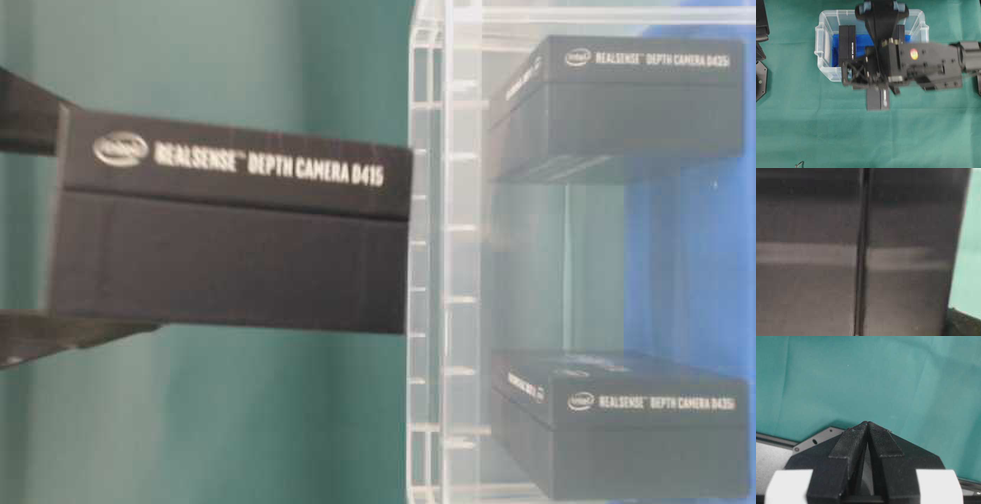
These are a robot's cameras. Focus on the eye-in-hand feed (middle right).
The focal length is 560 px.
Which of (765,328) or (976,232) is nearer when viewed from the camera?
(765,328)

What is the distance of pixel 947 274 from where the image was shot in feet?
0.41

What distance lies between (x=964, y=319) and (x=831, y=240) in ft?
0.13

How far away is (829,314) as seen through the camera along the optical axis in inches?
5.04

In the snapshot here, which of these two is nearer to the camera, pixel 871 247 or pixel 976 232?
pixel 871 247

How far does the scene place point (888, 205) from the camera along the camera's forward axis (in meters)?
0.11

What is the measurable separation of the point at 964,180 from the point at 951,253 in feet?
0.06

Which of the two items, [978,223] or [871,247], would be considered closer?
[871,247]

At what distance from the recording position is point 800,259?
0.12 meters

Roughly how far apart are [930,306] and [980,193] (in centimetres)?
27.8

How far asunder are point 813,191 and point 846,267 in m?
0.02

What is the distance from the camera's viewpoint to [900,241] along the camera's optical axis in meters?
0.12

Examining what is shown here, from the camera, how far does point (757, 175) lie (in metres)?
0.11

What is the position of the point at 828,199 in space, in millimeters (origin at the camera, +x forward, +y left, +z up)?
(112, 8, 10)

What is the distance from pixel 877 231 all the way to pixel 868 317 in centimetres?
2.3

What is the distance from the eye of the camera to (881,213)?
0.12m

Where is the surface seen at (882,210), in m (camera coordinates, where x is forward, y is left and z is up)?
(0.115, -0.003, 0.008)

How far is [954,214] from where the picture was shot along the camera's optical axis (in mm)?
117

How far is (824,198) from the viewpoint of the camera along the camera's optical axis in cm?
11.2

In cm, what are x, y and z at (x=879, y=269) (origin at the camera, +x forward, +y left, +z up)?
(12.3, -0.2, -0.4)

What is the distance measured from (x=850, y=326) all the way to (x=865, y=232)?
0.083 ft
